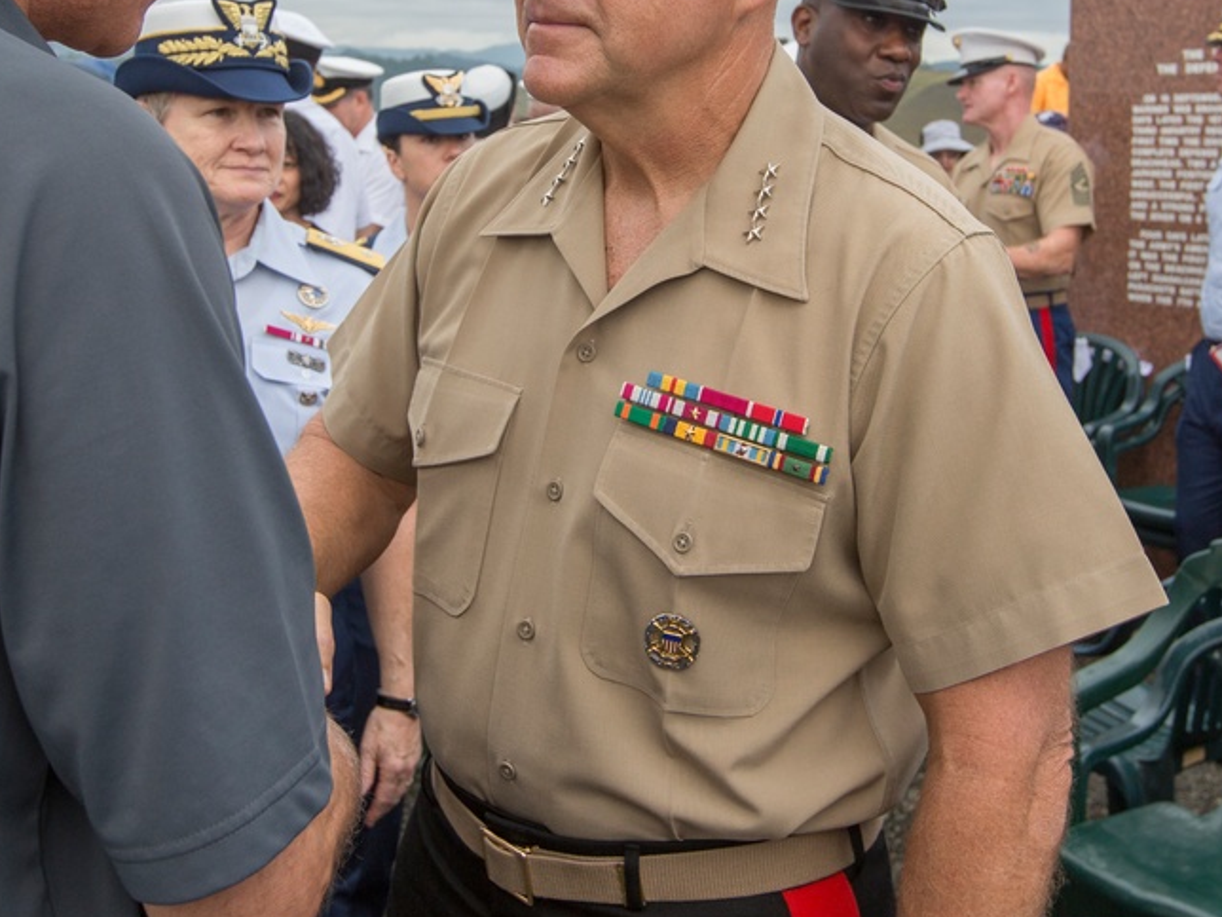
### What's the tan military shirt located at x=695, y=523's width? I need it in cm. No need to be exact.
Probably around 56cm.

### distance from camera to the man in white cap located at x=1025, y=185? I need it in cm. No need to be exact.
Roughly 443cm from the viewpoint.

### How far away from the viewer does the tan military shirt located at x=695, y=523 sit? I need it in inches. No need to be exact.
About 49in from the camera.

